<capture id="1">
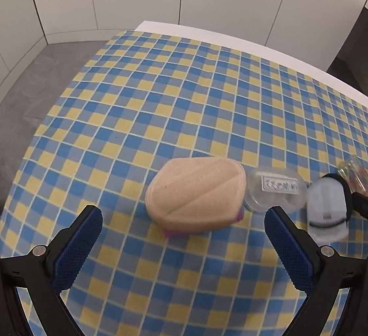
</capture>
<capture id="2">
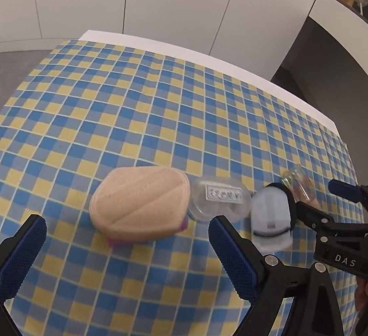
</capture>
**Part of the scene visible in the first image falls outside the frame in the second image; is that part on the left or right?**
left

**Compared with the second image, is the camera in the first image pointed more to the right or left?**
left

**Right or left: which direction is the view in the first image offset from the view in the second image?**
left

